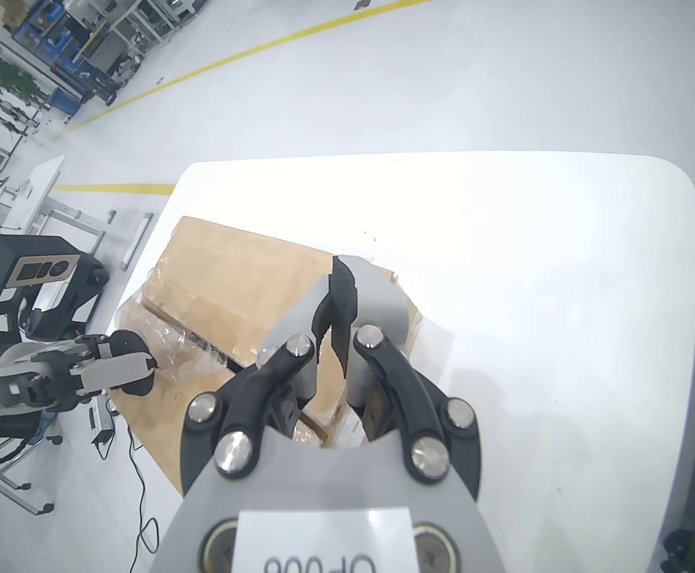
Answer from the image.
depth of the box at (217, 261): 0.286 meters
3D distance between the box at (217, 261) and the spot at pixel (275, 100): 1.886 meters
Euclidean distance the crumpled tape at (178, 348) to the spot at pixel (351, 191): 0.335 meters
